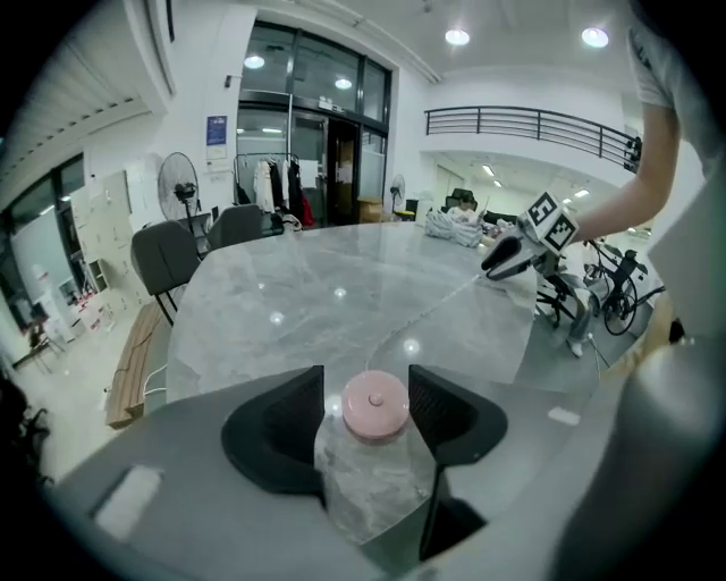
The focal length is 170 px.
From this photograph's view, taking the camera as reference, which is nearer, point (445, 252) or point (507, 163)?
point (445, 252)

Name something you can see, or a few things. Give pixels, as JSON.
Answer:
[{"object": "pink round tape measure case", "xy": [376, 405]}]

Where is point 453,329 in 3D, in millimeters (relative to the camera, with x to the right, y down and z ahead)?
(108, 56, 195)

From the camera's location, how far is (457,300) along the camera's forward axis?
0.832 feet

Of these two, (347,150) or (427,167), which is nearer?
(347,150)

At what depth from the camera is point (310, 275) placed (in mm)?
299

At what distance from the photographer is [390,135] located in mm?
3490

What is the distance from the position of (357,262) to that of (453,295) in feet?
0.65

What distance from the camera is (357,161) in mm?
3380

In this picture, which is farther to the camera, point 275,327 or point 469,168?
point 469,168

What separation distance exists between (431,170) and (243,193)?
544.7cm

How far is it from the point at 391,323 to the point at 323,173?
3838mm

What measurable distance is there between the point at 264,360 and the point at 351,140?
14.974ft

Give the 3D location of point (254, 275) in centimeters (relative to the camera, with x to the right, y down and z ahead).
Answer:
(-20.8, -1.8, 28.7)

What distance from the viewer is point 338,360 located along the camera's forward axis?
153 mm

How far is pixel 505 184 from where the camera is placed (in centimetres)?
393.4

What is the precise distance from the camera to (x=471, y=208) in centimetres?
216.4

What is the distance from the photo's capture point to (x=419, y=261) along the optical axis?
15.31 inches
